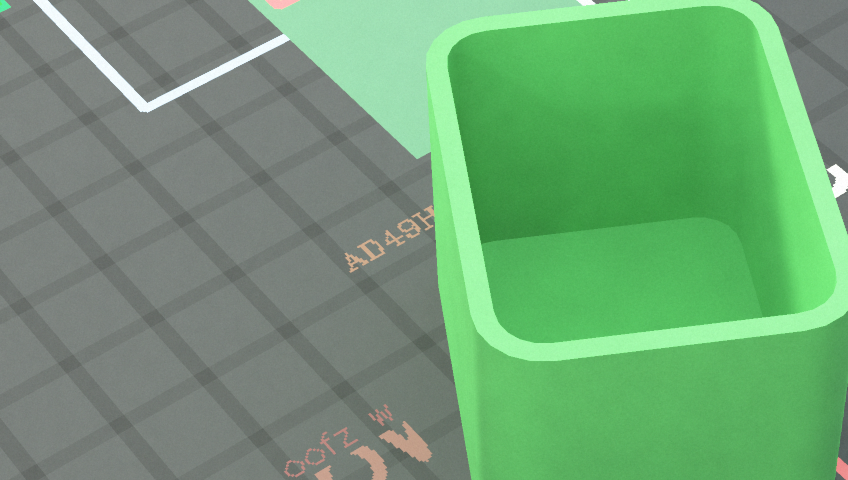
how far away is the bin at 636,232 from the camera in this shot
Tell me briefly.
Close to 65.2cm.
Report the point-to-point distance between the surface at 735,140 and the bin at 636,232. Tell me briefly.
Roughly 4.1cm in a straight line.
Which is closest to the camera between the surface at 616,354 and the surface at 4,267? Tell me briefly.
The surface at 616,354.
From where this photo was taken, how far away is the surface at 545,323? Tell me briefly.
63.1cm from the camera.
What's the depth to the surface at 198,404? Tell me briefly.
62.1cm from the camera.
